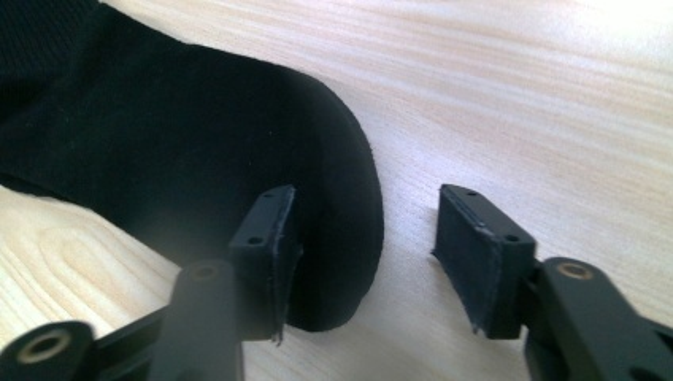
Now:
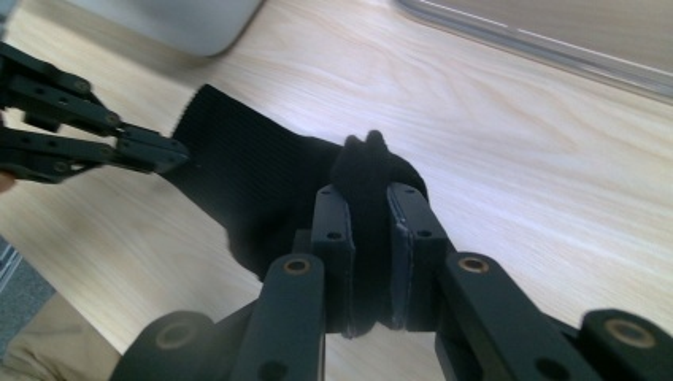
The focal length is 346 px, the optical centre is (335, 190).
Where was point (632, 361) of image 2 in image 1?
on the gripper
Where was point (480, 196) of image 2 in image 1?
[338, 57]
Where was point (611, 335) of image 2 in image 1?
on the gripper
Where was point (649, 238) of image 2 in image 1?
[543, 91]
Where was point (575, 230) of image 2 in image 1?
[453, 89]
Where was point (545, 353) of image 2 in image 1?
on the gripper
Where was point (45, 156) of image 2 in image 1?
out of view
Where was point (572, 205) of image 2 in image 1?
[451, 59]
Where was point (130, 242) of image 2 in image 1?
out of view
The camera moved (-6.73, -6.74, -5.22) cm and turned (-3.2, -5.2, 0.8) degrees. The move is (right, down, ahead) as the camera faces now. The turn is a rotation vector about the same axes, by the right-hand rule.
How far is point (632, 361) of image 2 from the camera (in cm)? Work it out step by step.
Match in image 1: it moves with the camera, so can't triangulate
Depth by eye ≈ 4.7 cm
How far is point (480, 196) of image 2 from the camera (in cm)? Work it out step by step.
Match in image 1: (338, 57)
Lens distortion: small
Without the rotation = (338, 57) rotated by (3.2, 5.2, -0.8) degrees = (368, 33)
Shift in y = 33 − 196 = -163 px
Pixels from centre = 33 − 190 = -157 px
Depth = (focal length × move down − pixels from centre × move ahead) ÷ shift = (346 × (-6.74) − (-157) × (-5.22)) ÷ (-163) = (-2332.04 − 819.54) ÷ (-163) = -3151.58 ÷ (-163) = 19.3 cm
